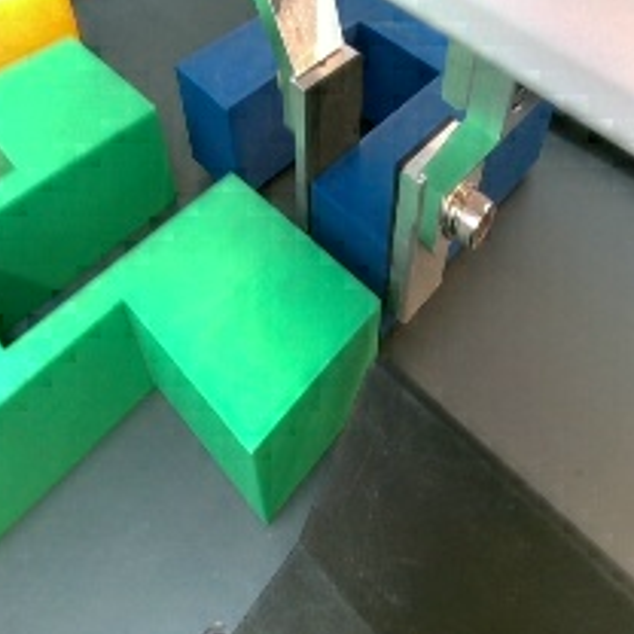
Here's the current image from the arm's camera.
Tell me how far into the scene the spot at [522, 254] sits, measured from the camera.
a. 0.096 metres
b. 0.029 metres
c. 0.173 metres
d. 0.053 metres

c

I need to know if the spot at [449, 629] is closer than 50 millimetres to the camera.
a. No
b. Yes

a

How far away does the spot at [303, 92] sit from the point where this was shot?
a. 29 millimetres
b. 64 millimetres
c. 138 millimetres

c

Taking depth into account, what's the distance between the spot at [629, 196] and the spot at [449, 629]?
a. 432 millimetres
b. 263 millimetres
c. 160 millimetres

c

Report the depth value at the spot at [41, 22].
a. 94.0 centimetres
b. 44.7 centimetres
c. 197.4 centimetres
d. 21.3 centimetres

d

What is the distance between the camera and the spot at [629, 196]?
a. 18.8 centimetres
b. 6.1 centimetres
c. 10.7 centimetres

a

